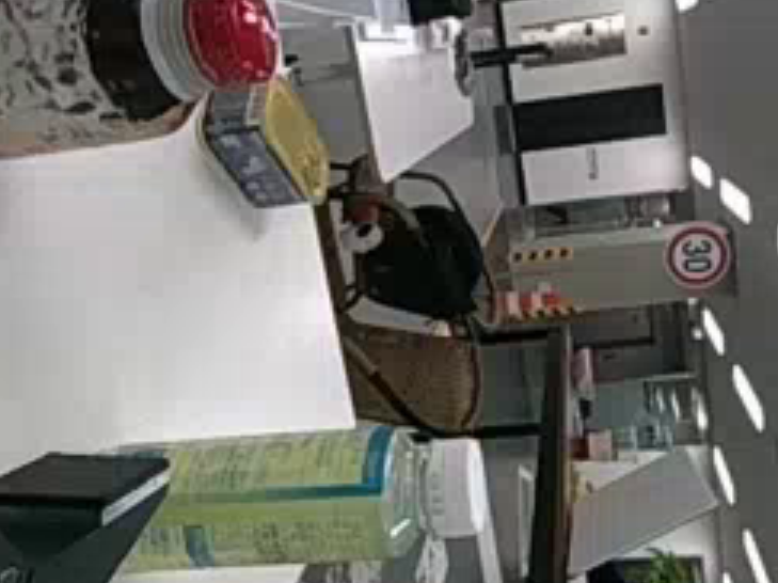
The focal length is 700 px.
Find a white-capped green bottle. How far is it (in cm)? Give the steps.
Location: (331, 498)
Edges: (299, 437), (306, 562)
Size in pixels = √((306 − 299)² + (562 − 437)²) = 125 px
Physical size ≈ 5.0 cm
Distance from the camera = focal length × physical size / size in pixels = 700 × 5.0 / 125 = 28.0 cm
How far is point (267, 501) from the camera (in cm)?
28.5
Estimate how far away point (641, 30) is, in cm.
760.3
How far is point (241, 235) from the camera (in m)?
0.496
